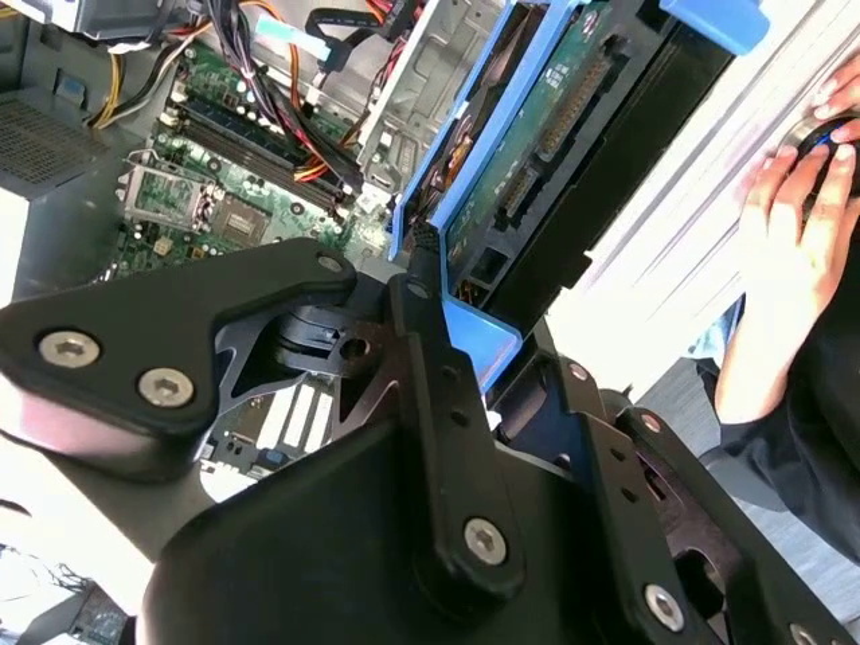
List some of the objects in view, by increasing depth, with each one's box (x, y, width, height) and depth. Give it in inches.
1. green circuit board: [446, 3, 165, 274]; 4.7 in
2. green motherboard: [102, 44, 288, 236]; 18.0 in

